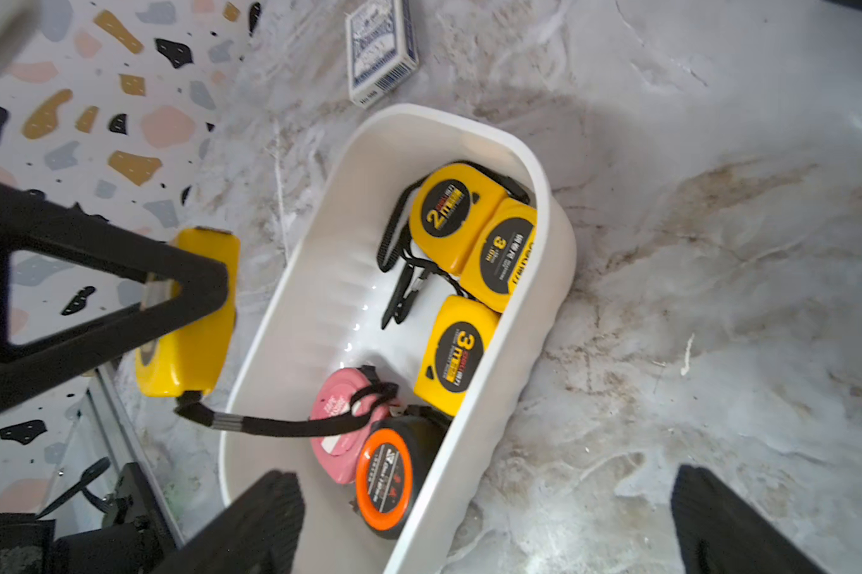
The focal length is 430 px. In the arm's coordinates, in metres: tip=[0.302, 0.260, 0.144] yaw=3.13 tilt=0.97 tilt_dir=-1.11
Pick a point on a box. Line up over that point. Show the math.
Box: pixel (381, 48)
Going straight down, the gripper lands at: (646, 456)
Offset right in the image ≈ -0.174 m
Offset up in the image ≈ 0.285 m
Image right, in the arm's axes = (cos(yaw), sin(yaw)) = (cos(3.13), sin(3.13)) = (-1.000, 0.012)
Image up, in the arm's axes = (-sin(yaw), cos(yaw)) = (-0.012, -1.000)
Move = offset right · image right + offset up · image up = -0.174 · (-1.000, 0.012) + 0.285 · (-0.012, -1.000) = (0.171, -0.287) m
Target = tip + move = (0.302, 0.260) + (0.171, -0.287) = (0.473, -0.027) m
Distance to move = √(0.171² + (-0.287)²) = 0.334 m
Lined up before the move (within 0.02 m)? 0.334 ≥ 0.02, so no
